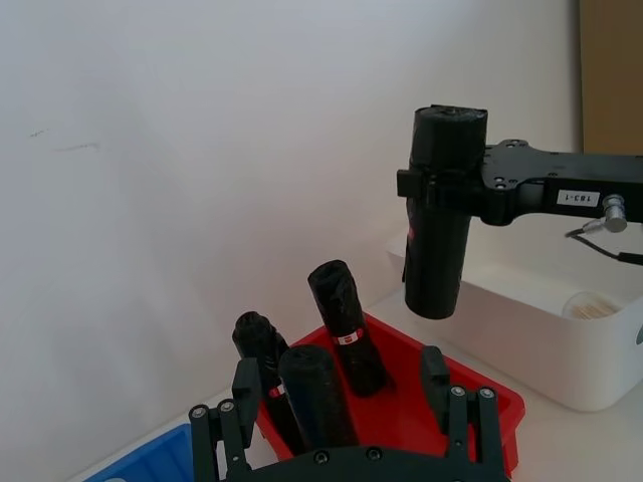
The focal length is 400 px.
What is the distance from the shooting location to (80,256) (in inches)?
16.97

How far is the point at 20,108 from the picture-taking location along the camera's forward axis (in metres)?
0.385

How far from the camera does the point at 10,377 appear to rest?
0.416 metres

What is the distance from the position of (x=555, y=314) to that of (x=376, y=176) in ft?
1.103

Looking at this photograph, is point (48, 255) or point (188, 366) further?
point (188, 366)

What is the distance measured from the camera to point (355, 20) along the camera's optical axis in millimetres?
540

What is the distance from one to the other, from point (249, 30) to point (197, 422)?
1.505 feet

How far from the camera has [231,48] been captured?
47.0cm

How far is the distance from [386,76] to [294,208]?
23.8 centimetres

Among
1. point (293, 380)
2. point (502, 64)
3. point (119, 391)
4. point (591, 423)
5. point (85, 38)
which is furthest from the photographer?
point (502, 64)

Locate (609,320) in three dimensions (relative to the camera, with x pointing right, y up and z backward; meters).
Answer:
(0.221, -0.066, -0.303)

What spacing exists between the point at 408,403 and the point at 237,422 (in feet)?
1.075

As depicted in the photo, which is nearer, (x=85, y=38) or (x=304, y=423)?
(x=304, y=423)

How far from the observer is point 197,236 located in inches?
19.24

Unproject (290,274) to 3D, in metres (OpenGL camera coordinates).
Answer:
(-0.046, -0.056, -0.561)

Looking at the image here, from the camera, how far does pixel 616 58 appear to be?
704mm

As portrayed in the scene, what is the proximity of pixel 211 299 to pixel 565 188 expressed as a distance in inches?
16.35

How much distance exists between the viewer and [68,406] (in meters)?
0.450

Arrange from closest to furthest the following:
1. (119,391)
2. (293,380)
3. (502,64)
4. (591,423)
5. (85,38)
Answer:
(293,380) < (591,423) < (85,38) < (119,391) < (502,64)

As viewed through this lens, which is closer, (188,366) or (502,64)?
(188,366)

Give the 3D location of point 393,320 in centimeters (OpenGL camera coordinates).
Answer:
(10.3, -12.6, -58.5)

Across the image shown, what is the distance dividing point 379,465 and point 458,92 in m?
0.649

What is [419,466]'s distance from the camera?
0.377 ft
